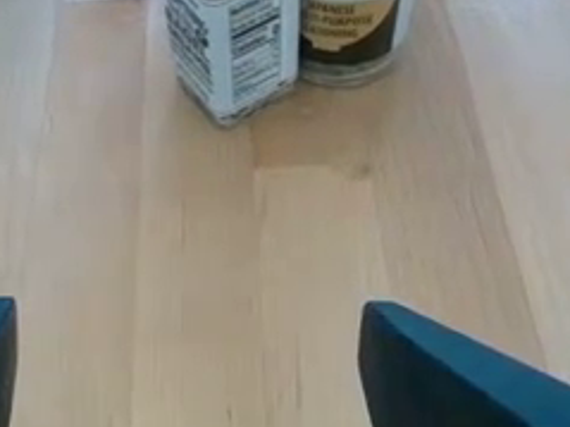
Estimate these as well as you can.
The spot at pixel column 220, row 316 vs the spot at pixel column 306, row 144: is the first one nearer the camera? yes
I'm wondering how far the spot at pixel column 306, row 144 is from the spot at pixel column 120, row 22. Estimated: 11.9 centimetres.
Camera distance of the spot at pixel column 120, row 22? It's roughly 37.8 centimetres from the lens.
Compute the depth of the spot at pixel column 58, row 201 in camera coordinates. Roughly 31.7 centimetres.
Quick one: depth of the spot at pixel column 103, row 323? It's roughly 28.8 centimetres from the lens.
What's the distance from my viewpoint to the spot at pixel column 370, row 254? Roughly 30.8 centimetres from the viewpoint.
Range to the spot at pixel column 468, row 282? It's roughly 30.3 centimetres from the lens.
